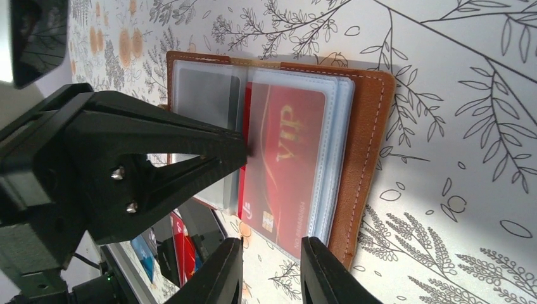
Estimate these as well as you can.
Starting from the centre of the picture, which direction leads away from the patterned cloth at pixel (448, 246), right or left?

left

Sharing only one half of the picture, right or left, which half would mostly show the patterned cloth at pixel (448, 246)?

right

